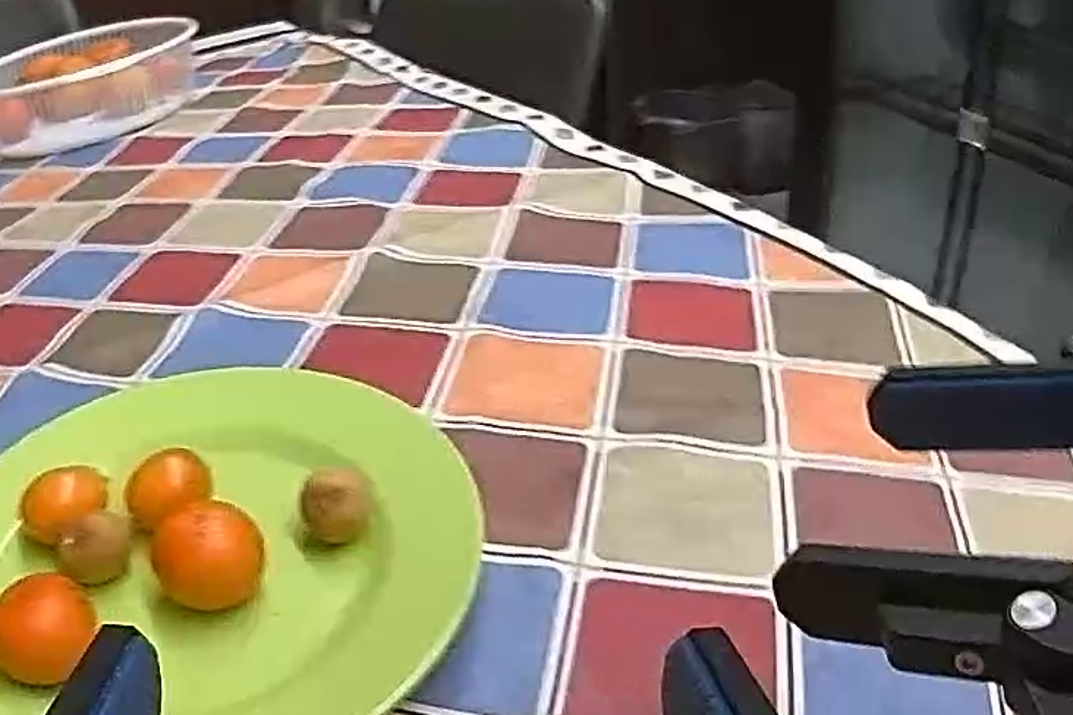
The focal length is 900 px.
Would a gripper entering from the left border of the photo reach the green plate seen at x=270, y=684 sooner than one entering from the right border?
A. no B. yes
B
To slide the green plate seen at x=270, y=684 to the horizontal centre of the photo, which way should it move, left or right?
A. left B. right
B
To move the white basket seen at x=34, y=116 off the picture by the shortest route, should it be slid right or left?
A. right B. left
B
